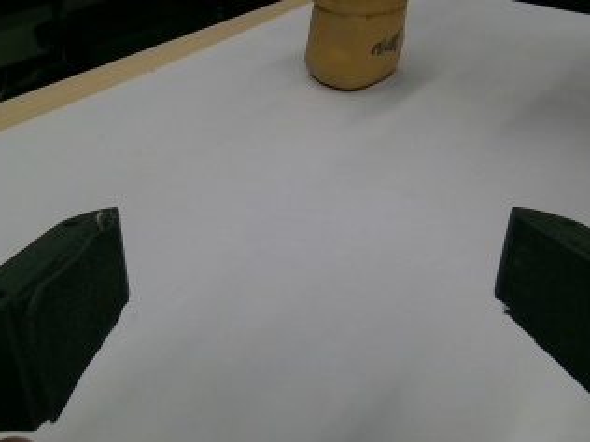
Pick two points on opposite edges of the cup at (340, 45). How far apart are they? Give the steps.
Actual size ≈ 7.9 cm
Edges: (307, 45), (402, 45)
Size in pixels = 402 − 307 = 95 px
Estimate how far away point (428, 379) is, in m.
0.166
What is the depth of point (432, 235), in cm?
22.2
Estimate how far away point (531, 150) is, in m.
0.274
